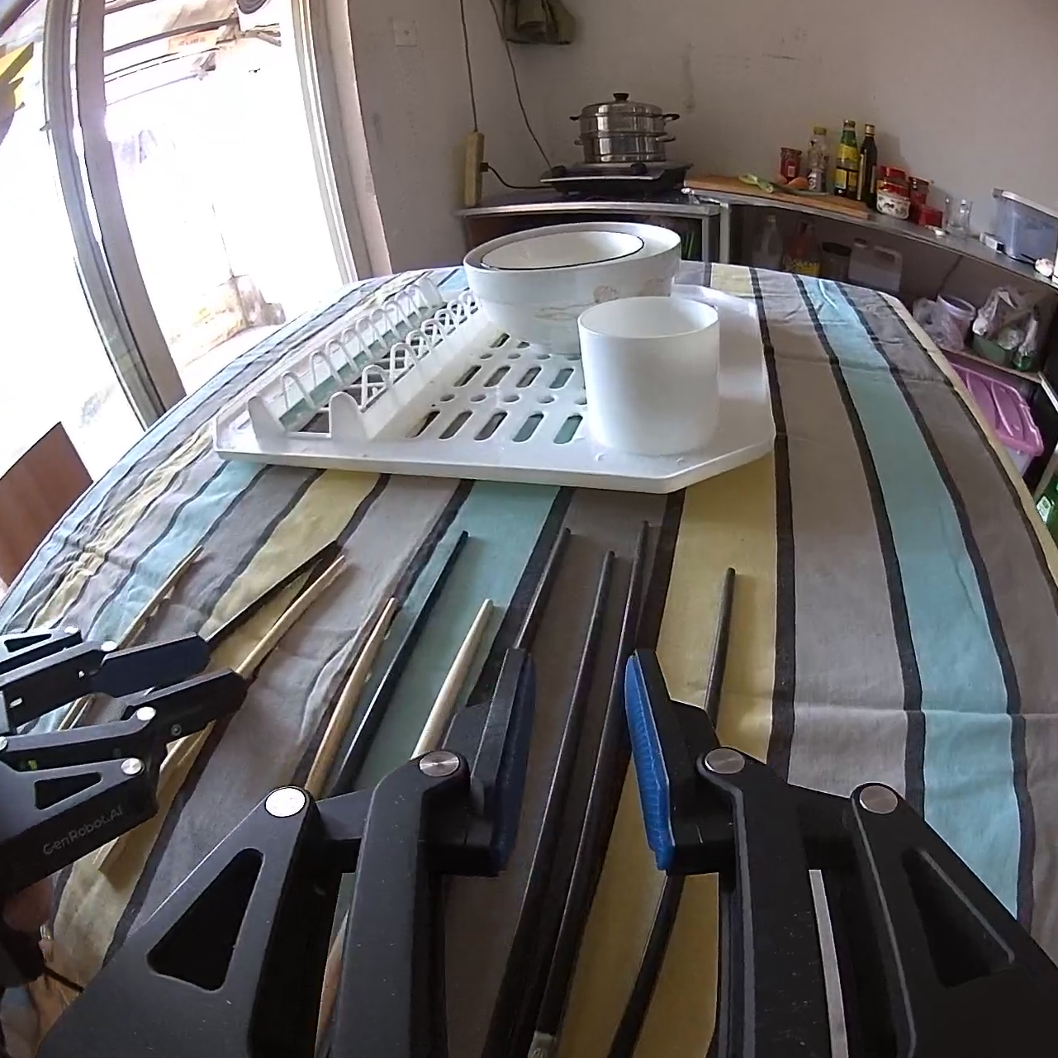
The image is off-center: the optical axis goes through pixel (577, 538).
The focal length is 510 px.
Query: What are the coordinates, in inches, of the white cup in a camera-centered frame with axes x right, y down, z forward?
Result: (1.3, -3.1, 8.0)
